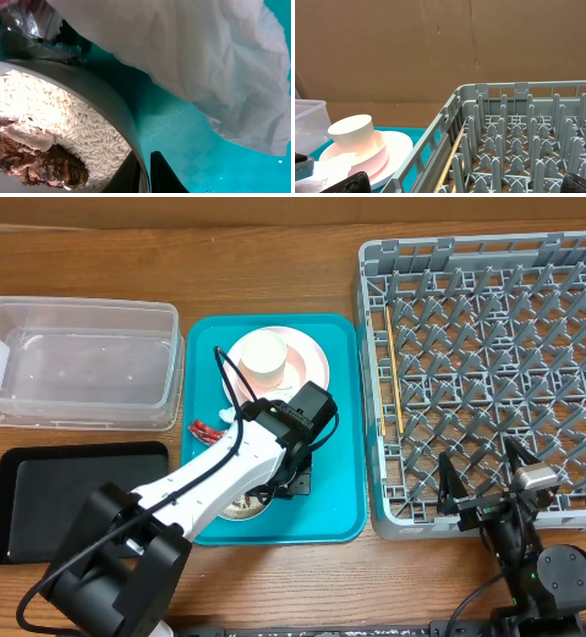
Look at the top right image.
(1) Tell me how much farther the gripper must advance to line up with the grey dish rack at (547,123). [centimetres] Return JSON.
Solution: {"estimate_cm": 34.2}
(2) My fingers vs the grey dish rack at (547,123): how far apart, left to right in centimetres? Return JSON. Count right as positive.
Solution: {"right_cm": 19.1}
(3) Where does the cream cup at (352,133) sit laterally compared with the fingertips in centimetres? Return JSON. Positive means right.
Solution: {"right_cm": -19.9}
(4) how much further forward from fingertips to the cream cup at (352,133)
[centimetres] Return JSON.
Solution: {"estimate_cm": 22.9}
